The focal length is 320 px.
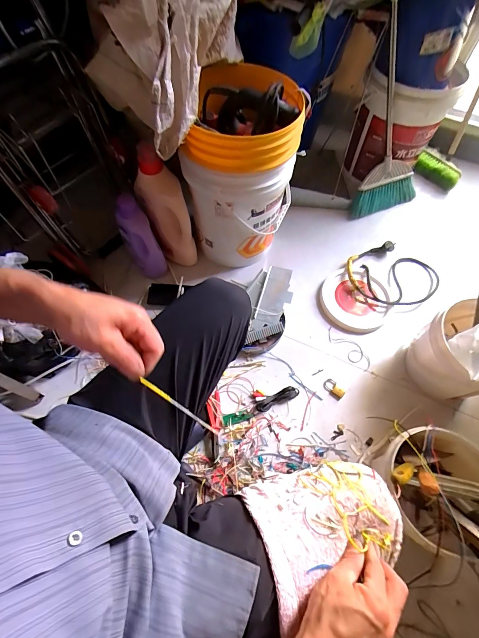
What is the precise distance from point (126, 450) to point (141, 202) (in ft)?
2.247

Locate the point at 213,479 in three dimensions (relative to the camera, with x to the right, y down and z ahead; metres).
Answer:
(-0.064, 0.385, 0.759)

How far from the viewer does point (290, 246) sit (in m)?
1.063

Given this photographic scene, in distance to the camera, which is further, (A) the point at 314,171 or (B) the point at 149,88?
(A) the point at 314,171

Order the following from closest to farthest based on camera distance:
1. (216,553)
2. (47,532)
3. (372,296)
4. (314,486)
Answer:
(47,532) → (216,553) → (314,486) → (372,296)

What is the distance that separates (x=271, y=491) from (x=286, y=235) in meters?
0.811

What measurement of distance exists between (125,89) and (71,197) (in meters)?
0.367

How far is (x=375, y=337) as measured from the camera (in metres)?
0.953

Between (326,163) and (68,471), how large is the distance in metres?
1.438

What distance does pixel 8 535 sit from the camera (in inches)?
8.65

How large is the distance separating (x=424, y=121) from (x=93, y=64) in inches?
38.61

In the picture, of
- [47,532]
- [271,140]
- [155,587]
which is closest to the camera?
[47,532]

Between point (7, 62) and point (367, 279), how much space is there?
105.5 cm

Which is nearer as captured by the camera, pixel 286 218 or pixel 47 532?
pixel 47 532

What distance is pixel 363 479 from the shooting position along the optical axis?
0.471 metres

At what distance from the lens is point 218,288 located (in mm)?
538

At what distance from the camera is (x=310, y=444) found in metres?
0.812

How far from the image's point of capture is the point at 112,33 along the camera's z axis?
54.5cm

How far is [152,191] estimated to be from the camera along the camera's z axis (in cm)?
84.7

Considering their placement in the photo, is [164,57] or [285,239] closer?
[164,57]

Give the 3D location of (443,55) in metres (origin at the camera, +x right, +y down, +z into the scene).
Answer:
(0.582, -0.752, 0.901)

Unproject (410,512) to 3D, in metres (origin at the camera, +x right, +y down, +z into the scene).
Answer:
(0.404, 0.457, 0.748)

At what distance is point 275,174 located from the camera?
758 millimetres
